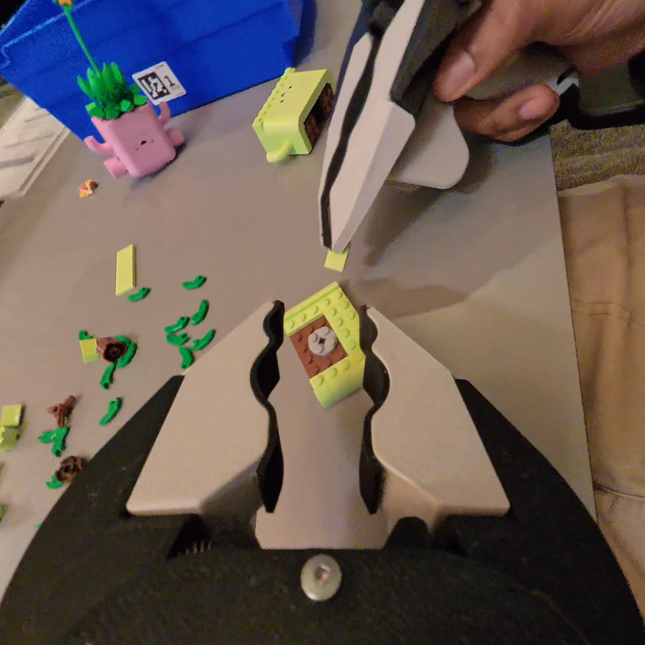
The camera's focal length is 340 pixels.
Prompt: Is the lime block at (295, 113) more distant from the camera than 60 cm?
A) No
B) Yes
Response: A

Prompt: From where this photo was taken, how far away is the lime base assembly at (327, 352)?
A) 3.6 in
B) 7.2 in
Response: B

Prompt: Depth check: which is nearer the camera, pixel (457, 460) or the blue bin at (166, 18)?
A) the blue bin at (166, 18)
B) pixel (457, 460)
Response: B

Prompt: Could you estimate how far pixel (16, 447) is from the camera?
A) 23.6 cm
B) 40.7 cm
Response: A

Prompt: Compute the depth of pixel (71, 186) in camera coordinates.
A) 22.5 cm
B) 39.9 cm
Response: B

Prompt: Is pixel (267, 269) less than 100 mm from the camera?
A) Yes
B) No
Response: B

